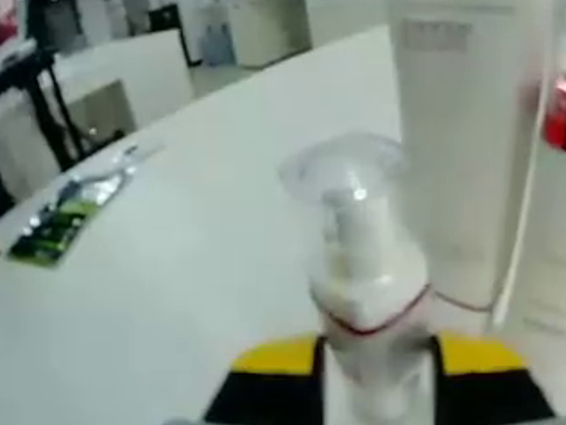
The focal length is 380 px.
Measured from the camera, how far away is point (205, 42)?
3999 millimetres

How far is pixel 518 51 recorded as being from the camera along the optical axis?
0.075 m

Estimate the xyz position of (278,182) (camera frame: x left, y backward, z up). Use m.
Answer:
(0.004, -0.319, 0.026)

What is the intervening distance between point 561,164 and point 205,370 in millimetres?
185

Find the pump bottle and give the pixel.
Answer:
(377, 282)

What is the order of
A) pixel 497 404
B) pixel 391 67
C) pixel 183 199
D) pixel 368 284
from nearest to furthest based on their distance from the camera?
1. pixel 497 404
2. pixel 368 284
3. pixel 183 199
4. pixel 391 67

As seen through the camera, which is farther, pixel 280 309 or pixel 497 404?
pixel 280 309

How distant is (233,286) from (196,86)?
3.621m

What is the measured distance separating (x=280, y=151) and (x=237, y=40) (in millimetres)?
3616

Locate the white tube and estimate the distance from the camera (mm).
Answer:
(464,83), 90 mm

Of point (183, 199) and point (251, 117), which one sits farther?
point (251, 117)

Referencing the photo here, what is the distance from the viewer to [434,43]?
92 mm

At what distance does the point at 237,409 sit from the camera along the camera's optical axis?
78 millimetres

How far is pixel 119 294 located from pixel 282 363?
7.61 inches

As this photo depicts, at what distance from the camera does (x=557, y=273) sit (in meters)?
0.084

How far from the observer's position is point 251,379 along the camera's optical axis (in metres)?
0.091

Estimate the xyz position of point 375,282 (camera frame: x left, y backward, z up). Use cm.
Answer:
(-2.2, -8.9, -1.7)

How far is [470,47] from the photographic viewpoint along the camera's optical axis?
0.084 m

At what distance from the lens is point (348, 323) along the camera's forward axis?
96 mm
